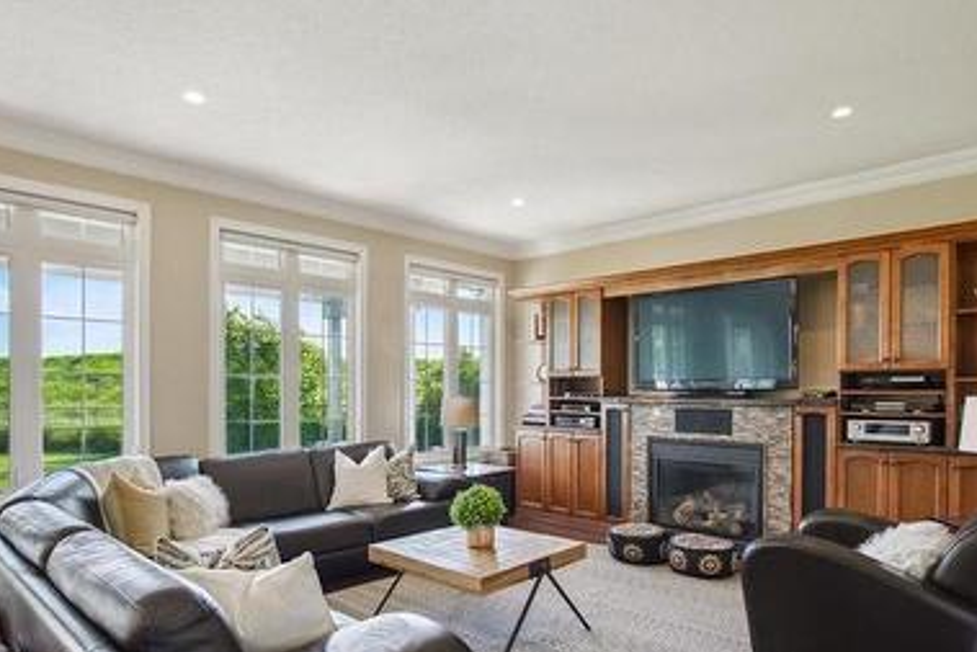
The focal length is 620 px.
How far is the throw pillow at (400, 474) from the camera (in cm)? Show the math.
Edges: (401, 449), (404, 501)
Physical span ≈ 37.8 cm
Apparent span = √((404 − 401)² + (501 − 449)²) = 52 px
Depth = focal length × physical span ÷ apparent span = 620 × 37.8 ÷ 52 = 450.7 cm
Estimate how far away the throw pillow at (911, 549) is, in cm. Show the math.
Edges: (857, 549), (948, 548)
Physical span ≈ 34.7 cm
Apparent span = √((948 − 857)² + (549 − 548)²) = 91 px
Depth = focal length × physical span ÷ apparent span = 620 × 34.7 ÷ 91 = 236.4 cm
